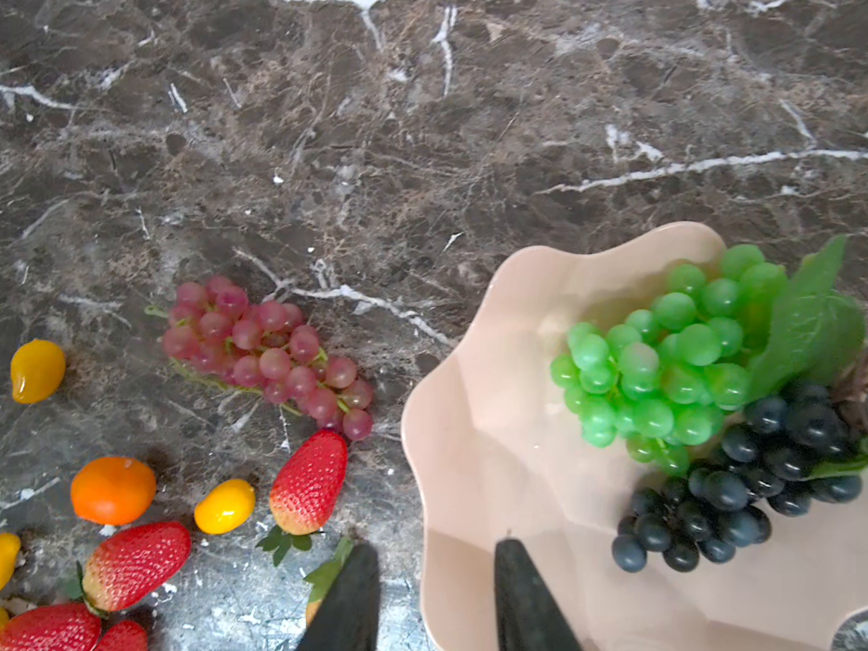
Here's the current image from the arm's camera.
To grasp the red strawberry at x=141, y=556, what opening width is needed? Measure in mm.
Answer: 39
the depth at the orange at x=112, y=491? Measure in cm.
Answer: 24.8
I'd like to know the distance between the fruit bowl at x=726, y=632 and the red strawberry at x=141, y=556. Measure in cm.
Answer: 33.9
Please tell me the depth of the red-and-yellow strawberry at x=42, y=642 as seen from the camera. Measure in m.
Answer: 0.248
